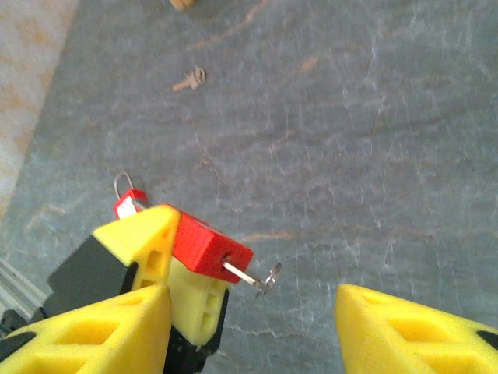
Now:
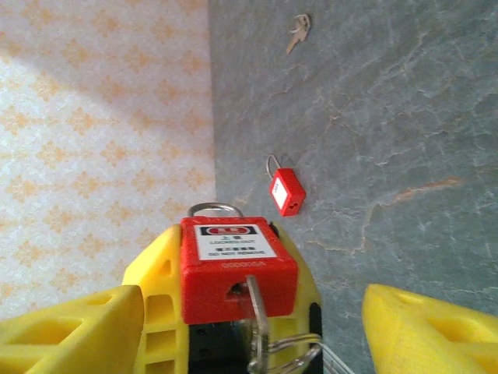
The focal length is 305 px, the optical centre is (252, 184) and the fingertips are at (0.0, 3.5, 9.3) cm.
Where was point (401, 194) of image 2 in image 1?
[247, 236]
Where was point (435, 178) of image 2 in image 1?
[275, 230]
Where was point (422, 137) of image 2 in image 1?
[272, 199]
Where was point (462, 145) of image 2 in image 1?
[297, 212]
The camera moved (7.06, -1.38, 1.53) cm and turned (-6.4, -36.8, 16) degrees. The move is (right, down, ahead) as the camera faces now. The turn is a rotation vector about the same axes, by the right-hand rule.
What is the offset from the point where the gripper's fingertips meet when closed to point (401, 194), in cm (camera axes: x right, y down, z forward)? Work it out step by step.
Same point in image 1: (247, 236)
Lens distortion: small
Without the rotation = (247, 236) rotated by (6.4, 36.8, -16) degrees = (483, 176)
Parallax in x = 483 - 401 = 82 px
Pixels from centre = 483 - 252 = 231 px
Depth = (focal length * move right - pixels from centre * move ahead) / parallax = (305 * 7.06 - 231 * 1.53) / 82 = (2153.3 - 353.43) / 82 = 1799.87 / 82 = 21.9 cm
Right of the camera ~ 10.9 cm
Down from the camera ~ 0.7 cm
From the fingertips = (right, down, depth) - fingertips = (10.9, 0.7, 21.9) - (0.0, 3.5, 9.3) = (10.9, -2.8, 12.6) cm
Between the fingers? no
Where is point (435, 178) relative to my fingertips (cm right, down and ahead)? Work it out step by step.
Same point in image 1: (275, 230)
Lens distortion: small
Without the rotation = (275, 230) rotated by (6.4, 36.8, -16) degrees = (526, 159)
Parallax in x = 526 - 435 = 91 px
Pixels from centre = 526 - 252 = 274 px
Depth = (focal length * move right - pixels from centre * move ahead) / parallax = (305 * 7.06 - 274 * 1.53) / 91 = (2153.3 - 419.22) / 91 = 1734.08 / 91 = 19.1 cm
Right of the camera = (x - centre x) * depth / focal length = (435 - 252) * 19.1 / 305 = 11.5 cm
Down from the camera = (y - centre y) * depth / focal length = (178 - 184) * 19.1 / 305 = -0.4 cm
From the fingertips = (right, down, depth) - fingertips = (11.5, -0.4, 19.1) - (0.0, 3.5, 9.3) = (11.5, -3.9, 9.8) cm
Between the fingers? no
